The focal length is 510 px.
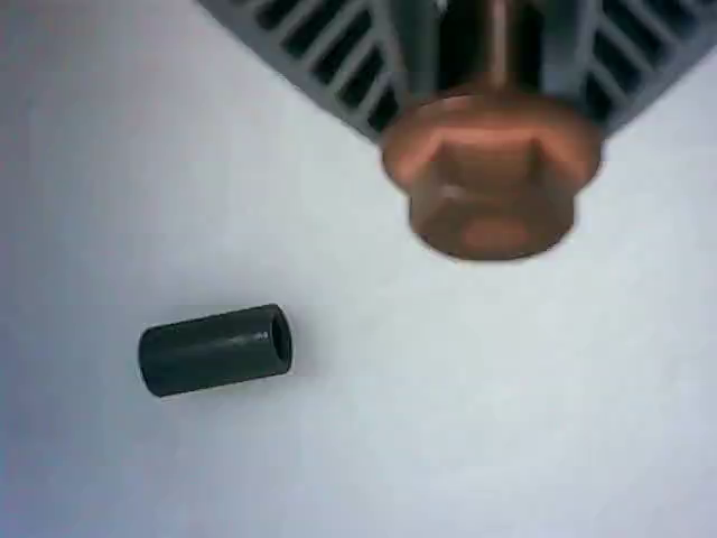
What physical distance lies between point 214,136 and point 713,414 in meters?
0.317

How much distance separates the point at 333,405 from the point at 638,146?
0.746 ft

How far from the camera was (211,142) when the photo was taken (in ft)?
0.903

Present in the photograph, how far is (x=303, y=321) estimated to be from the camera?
10.68 inches

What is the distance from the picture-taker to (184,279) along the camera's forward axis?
0.267 m

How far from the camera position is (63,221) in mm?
264

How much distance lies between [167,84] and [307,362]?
0.547ft

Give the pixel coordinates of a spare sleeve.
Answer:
(216, 349)

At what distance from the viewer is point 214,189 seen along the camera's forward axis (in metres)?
0.273

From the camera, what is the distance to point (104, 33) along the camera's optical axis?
0.273 meters

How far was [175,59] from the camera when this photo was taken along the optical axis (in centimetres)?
27.7

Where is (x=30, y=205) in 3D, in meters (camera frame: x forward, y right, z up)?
(0.263, -0.162, 0.029)

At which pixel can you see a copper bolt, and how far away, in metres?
(493, 179), 0.067 metres

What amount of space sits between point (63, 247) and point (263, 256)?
0.334 ft

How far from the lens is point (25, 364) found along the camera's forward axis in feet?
0.839

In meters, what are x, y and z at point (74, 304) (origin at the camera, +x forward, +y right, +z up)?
(0.261, -0.139, -0.021)
